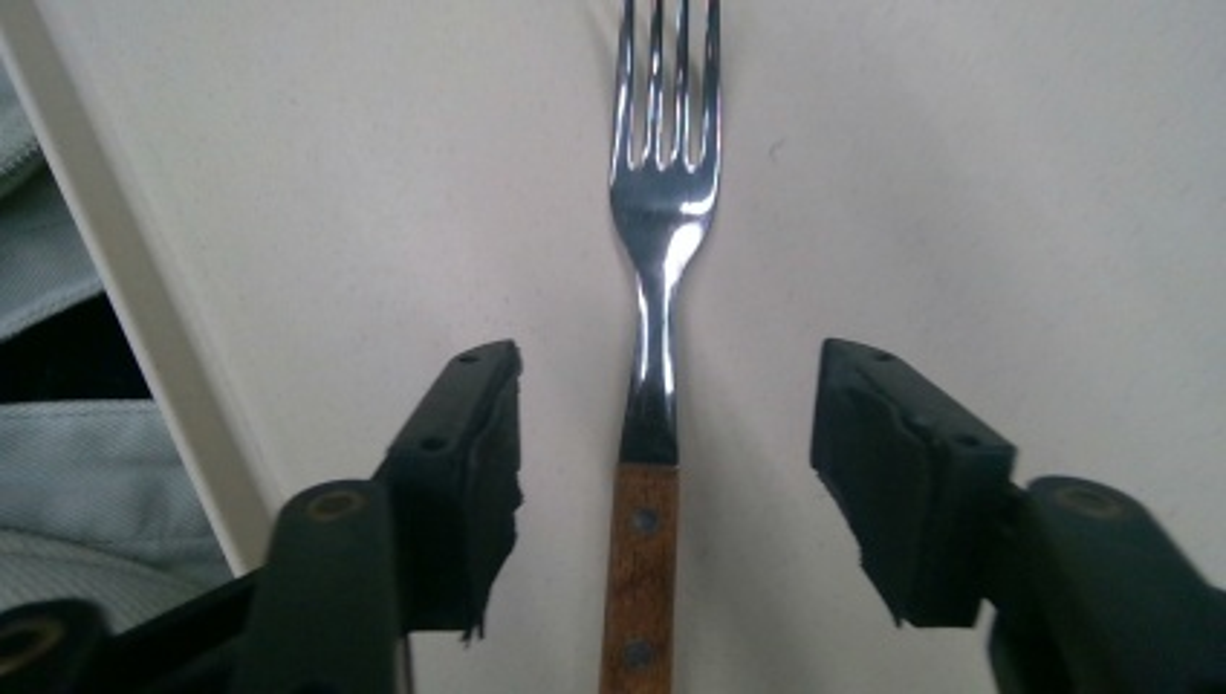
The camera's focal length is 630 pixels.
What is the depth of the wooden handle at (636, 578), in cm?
10.8
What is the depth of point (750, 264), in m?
0.138
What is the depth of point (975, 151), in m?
0.134
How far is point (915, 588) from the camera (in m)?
0.072
